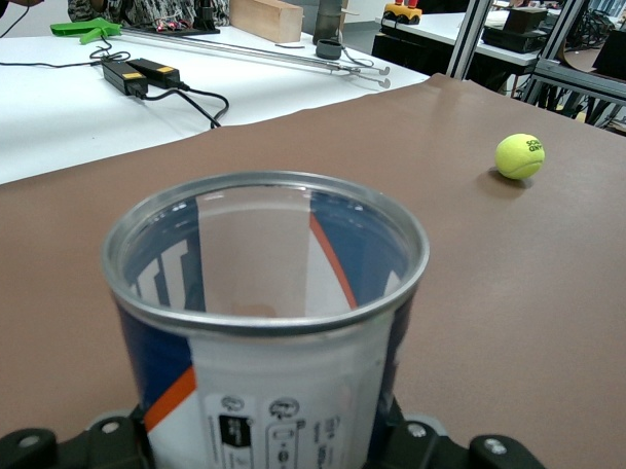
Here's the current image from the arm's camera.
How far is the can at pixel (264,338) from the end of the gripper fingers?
I estimate 9.7 centimeters.

